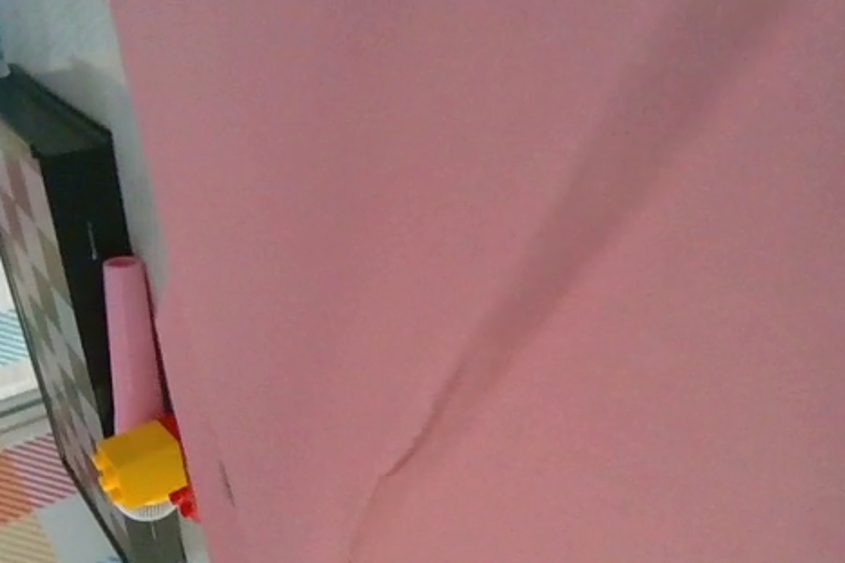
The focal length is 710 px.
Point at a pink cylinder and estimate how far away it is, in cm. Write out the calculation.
Location: (136, 368)
Opposite edges: (127, 255), (139, 423)
Size in the image = sqrt((139 - 127)^2 + (423 - 255)^2) = 168 px
Real size ≈ 10.4 cm
Depth = focal length * real size / size in the image = 710 * 10.4 / 168 = 44.0 cm
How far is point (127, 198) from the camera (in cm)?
39.5
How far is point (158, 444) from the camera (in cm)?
41.5
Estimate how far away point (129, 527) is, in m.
0.527
